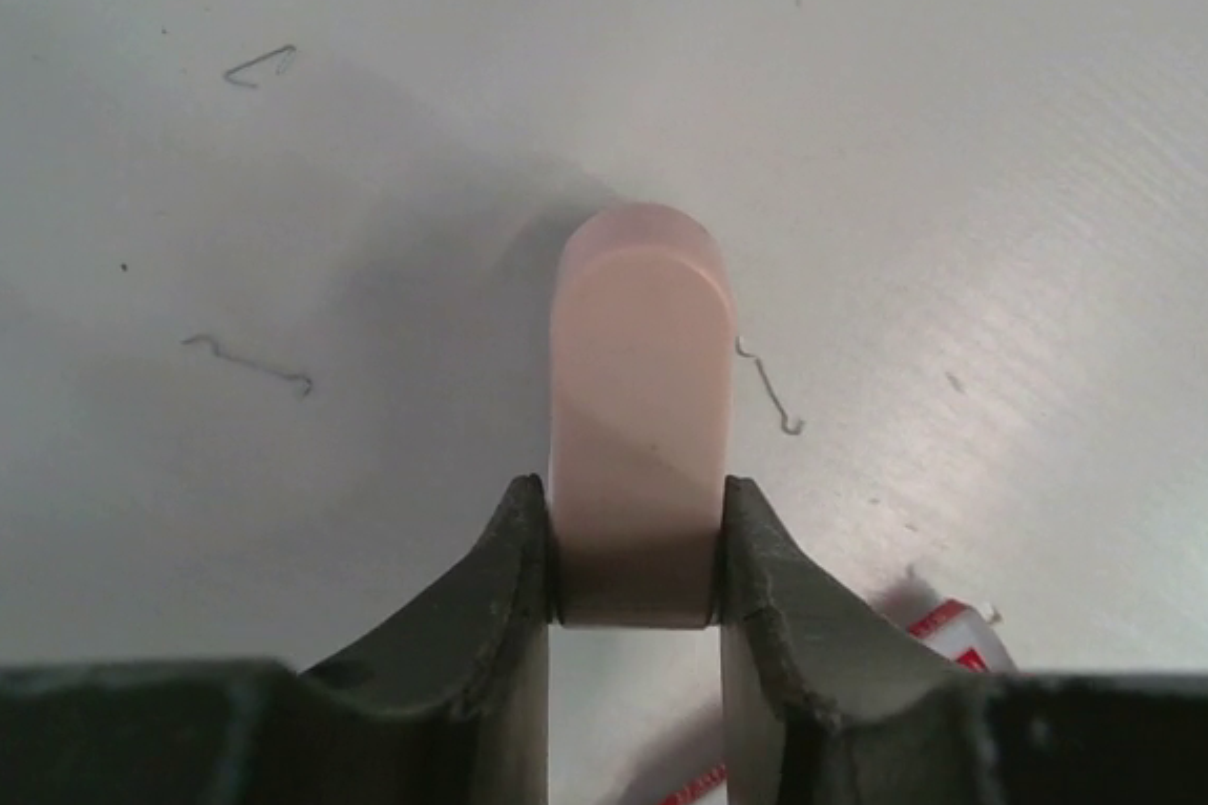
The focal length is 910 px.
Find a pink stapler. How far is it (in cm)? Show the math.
Location: (643, 387)
Opposite edges: (631, 627), (648, 205)
Apparent size = sqrt((648 - 631)**2 + (627 - 205)**2) = 422 px
Actual size ~ 5.8 cm
Distance = focal length * actual size / apparent size = 910 * 5.8 / 422 = 12.5 cm
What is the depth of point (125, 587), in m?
0.151
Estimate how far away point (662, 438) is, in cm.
11.7
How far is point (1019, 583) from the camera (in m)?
0.175
